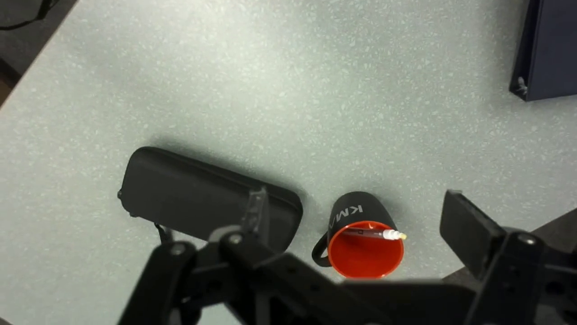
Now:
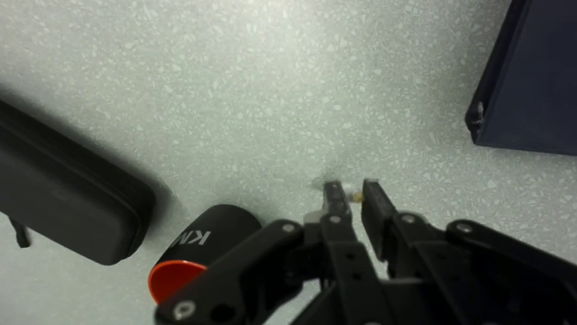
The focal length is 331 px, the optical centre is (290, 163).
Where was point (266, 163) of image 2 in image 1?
[380, 152]
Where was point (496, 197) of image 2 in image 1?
[539, 136]
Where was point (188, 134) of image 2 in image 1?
[322, 146]
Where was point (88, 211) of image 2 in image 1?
[269, 213]
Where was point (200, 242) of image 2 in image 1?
[359, 211]
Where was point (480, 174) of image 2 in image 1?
[525, 123]
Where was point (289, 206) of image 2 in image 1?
[399, 181]
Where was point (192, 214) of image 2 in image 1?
[324, 207]
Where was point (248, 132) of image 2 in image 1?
[366, 134]
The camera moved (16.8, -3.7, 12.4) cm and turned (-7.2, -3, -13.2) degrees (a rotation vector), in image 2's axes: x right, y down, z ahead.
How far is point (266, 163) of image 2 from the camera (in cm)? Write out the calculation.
In image 1: (380, 152)
Lens distortion: small
Corrected for the turn = (380, 152) rotated by (7.2, 3, 13.2) degrees = (405, 133)
Disparity in x = 405 − 266 = 139 px
Pixels from centre = 405 − 290 = 115 px
Depth = (focal length × move right − pixels from centre × move ahead) ÷ disparity = (331 × 16.8 − 115 × 12.4) ÷ 139 = (5560.8 − 1426) ÷ 139 = 4134.8 ÷ 139 = 29.7 cm
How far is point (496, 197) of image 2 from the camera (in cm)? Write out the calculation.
In image 1: (539, 136)
Lens distortion: small
Corrected for the turn = (539, 136) rotated by (7.2, 3, 13.2) degrees = (574, 155)
Disparity in x = 574 − 496 = 78 px
Pixels from centre = 574 − 290 = 284 px
Depth = (focal length × move right − pixels from centre × move ahead) ÷ disparity = (331 × 16.8 − 284 × 12.4) ÷ 78 = (5560.8 − 3521.6) ÷ 78 = 2039.2 ÷ 78 = 26.1 cm
